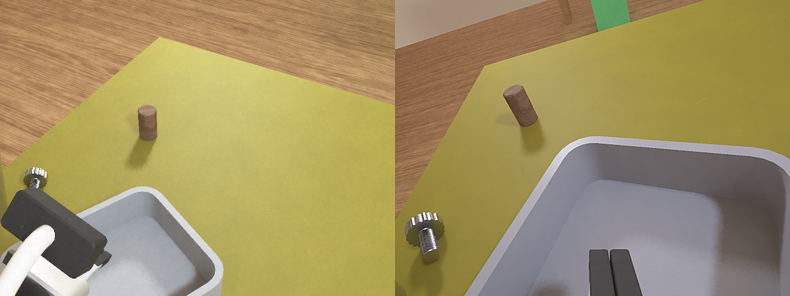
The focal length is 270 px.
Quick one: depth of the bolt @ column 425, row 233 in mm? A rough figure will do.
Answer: about 225 millimeters
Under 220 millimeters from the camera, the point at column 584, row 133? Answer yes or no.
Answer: no
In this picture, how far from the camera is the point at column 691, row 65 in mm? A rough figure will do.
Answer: about 344 millimeters
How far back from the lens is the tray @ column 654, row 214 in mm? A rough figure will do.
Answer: about 200 millimeters
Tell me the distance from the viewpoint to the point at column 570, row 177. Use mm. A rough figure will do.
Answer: about 216 millimeters
